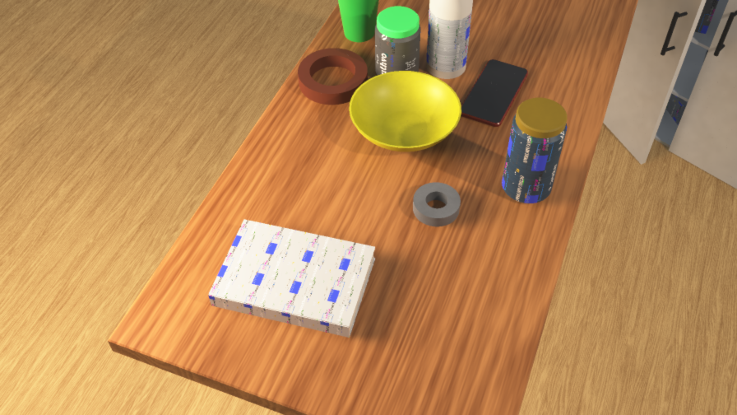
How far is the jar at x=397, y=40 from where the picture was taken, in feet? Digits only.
4
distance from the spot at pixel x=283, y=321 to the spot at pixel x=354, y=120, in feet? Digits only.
1
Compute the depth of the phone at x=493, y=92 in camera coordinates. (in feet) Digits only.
4
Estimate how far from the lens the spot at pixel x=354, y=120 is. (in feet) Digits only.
4
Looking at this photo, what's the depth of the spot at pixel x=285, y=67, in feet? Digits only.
8
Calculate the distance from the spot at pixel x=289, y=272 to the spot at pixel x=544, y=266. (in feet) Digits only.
1
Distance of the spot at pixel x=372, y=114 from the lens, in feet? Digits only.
4
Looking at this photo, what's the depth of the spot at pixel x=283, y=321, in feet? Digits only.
3
